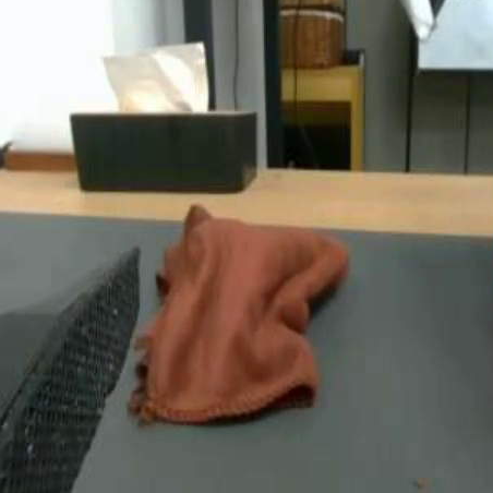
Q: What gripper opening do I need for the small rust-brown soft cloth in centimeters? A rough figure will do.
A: 9 centimetres.
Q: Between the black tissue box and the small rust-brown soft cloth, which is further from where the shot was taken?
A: The black tissue box.
